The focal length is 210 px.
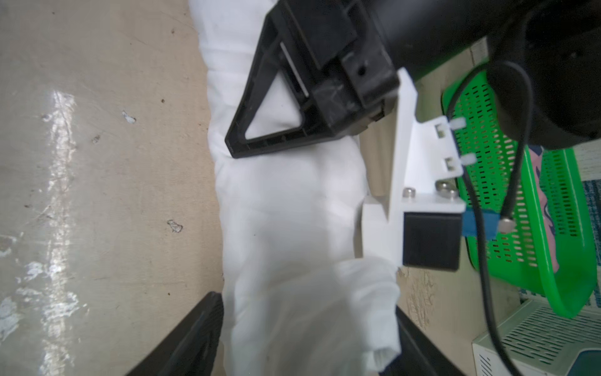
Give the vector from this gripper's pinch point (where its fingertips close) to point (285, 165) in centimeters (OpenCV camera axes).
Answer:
(-0.8, -6.2, 3.1)

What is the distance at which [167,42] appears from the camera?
0.174 metres

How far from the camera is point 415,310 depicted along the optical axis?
0.272 metres

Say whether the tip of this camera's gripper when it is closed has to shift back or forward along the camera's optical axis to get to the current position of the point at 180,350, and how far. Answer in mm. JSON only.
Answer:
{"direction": "back", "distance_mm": 31}

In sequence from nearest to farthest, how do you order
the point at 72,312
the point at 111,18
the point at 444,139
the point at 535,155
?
1. the point at 444,139
2. the point at 72,312
3. the point at 111,18
4. the point at 535,155

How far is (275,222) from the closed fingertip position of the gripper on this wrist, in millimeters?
44

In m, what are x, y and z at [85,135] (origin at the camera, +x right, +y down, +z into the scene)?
(-0.143, -0.032, 0.141)

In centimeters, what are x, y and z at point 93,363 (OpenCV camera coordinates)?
(-12.5, 10.1, 12.9)

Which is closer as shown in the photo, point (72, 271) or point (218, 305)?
point (218, 305)

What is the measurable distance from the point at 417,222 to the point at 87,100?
0.219 meters

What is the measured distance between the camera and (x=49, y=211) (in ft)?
0.422

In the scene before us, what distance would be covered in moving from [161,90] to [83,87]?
0.150 ft

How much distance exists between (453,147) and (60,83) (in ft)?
0.792

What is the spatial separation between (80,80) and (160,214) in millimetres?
100

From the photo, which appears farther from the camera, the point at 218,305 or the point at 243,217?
the point at 243,217

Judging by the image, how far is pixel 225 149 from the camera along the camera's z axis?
0.143 m

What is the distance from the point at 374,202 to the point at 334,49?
71mm

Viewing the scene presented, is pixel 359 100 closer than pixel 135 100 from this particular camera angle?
Yes

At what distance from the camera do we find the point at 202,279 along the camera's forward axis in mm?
163

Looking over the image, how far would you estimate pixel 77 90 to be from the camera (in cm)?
14.2

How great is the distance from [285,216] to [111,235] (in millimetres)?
120

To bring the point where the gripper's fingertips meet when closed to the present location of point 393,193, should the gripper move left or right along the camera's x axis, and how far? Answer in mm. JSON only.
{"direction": "right", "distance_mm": 46}

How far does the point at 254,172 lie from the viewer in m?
0.133

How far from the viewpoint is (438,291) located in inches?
11.81

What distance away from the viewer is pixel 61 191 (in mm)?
132

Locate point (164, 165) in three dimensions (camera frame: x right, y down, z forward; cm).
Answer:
(-10.2, -1.5, 16.1)

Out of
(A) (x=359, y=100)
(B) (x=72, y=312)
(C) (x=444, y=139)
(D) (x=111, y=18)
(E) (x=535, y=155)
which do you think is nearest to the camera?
(A) (x=359, y=100)
